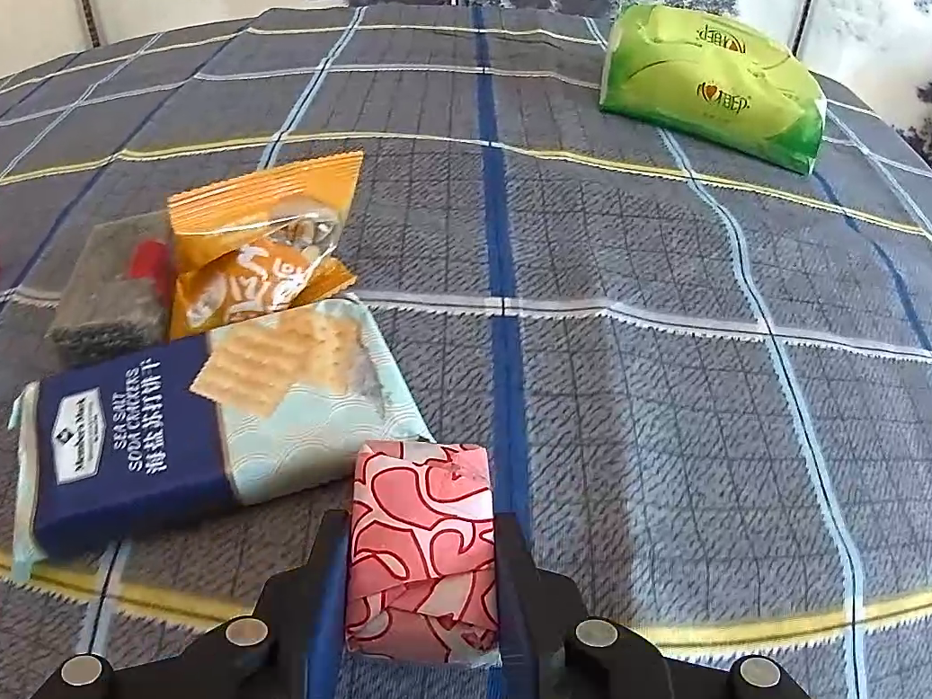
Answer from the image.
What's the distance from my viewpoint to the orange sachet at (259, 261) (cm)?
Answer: around 15.5 centimetres
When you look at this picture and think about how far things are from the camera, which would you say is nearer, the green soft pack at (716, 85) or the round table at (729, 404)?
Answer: the round table
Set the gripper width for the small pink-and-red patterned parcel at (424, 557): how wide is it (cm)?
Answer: around 2.8 centimetres
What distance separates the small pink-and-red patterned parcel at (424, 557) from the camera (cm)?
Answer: around 10.3 centimetres
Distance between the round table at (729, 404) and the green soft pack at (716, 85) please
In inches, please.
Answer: around 7.7 inches
